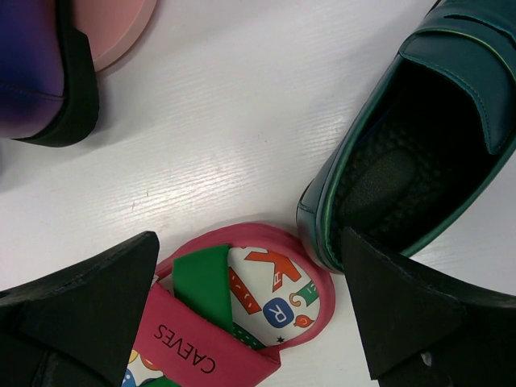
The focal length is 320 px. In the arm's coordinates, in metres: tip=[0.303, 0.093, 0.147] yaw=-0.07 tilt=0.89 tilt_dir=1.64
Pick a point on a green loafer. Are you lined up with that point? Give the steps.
Green loafer: at (429, 140)
Spot straight below the gripper: (278, 219)
Error right in the image ≈ 0.107 m
Error up in the image ≈ 0.056 m
Image right, in the arm's axes = (cos(yaw), sin(yaw)) = (cos(-0.07), sin(-0.07)) = (0.998, -0.070)
Image up, in the arm's axes = (-sin(yaw), cos(yaw)) = (0.070, 0.998)
Move = error right * image right + error up * image up = 0.107 * (0.998, -0.070) + 0.056 * (0.070, 0.998) = (0.111, 0.048) m
New position = tip + move = (0.303, 0.093) + (0.111, 0.048) = (0.414, 0.141) m
Distance to move = sqrt(0.111^2 + 0.048^2) = 0.121 m
Lined up (within 0.02 m)? 0.121 >= 0.02, so no
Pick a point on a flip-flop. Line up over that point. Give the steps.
Flip-flop: at (260, 277)
Spot straight below the gripper: (278, 219)
Error right in the image ≈ -0.010 m
Error up in the image ≈ -0.042 m
Image right, in the arm's axes = (cos(yaw), sin(yaw)) = (cos(-0.07), sin(-0.07)) = (0.998, -0.070)
Image up, in the arm's axes = (-sin(yaw), cos(yaw)) = (0.070, 0.998)
Move = error right * image right + error up * image up = -0.010 * (0.998, -0.070) + (-0.042) * (0.070, 0.998) = (-0.013, -0.041) m
New position = tip + move = (0.303, 0.093) + (-0.013, -0.041) = (0.290, 0.052) m
Distance to move = sqrt((-0.013)^2 + (-0.041)^2) = 0.043 m
Lined up to begin with (within 0.02 m)? 0.043 >= 0.02, so no
